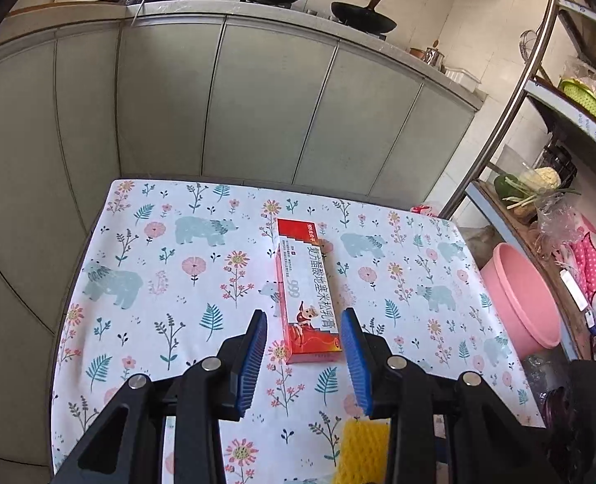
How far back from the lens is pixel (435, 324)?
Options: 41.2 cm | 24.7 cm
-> 24.7 cm
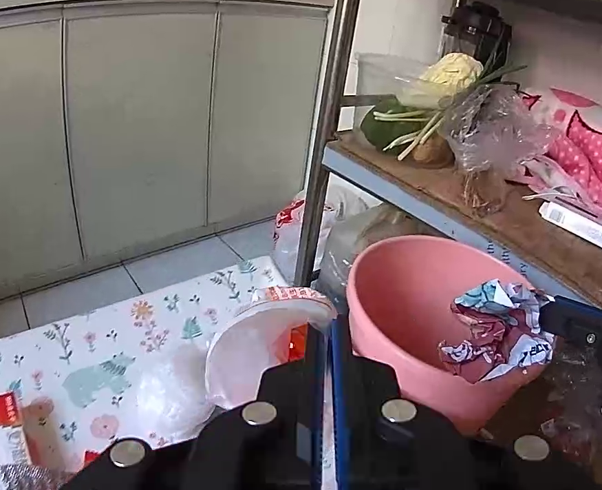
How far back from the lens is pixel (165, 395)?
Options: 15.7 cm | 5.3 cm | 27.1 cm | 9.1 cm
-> 27.1 cm
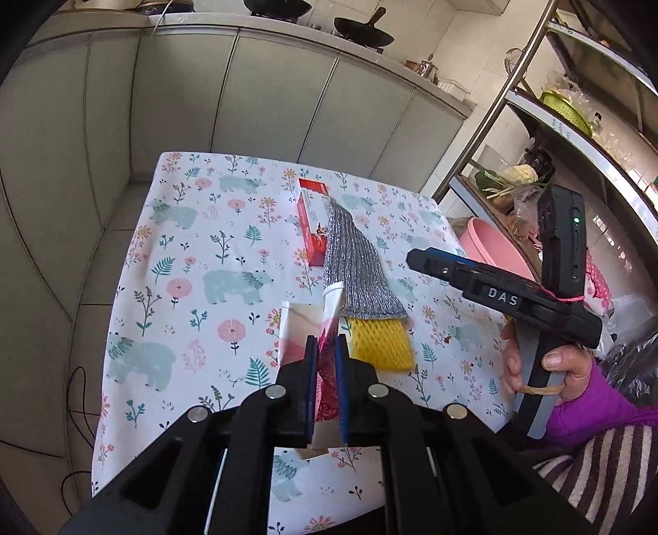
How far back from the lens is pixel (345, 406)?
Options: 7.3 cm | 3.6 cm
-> 7.3 cm
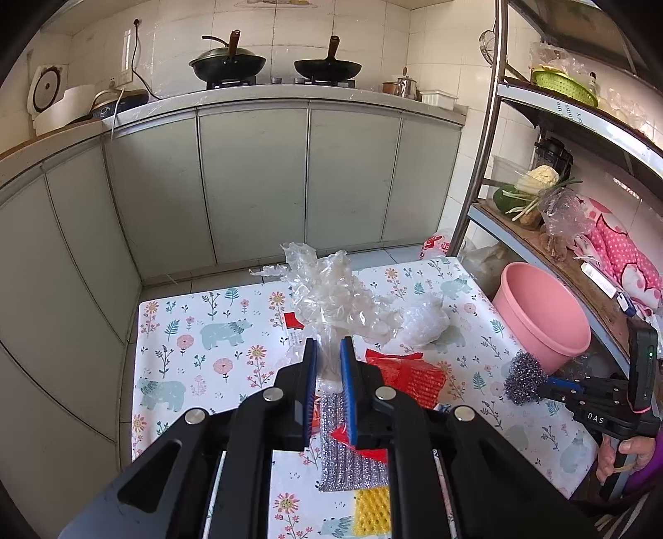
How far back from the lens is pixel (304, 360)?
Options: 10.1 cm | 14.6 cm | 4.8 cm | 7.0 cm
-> 10.1 cm
